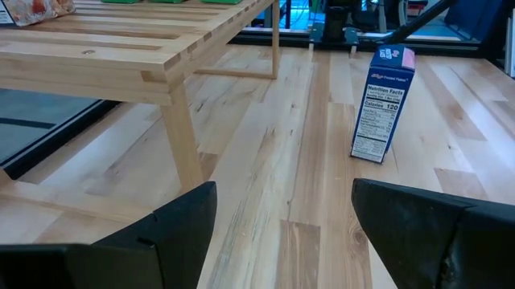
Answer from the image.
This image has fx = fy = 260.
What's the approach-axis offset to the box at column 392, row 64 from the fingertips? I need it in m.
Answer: 0.180
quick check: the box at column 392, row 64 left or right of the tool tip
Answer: right
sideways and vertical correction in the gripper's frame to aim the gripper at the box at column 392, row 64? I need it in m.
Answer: right by 0.124; up by 0.045
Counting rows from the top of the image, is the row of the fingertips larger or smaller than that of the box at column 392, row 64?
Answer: larger
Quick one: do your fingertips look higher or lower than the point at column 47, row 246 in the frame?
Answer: higher
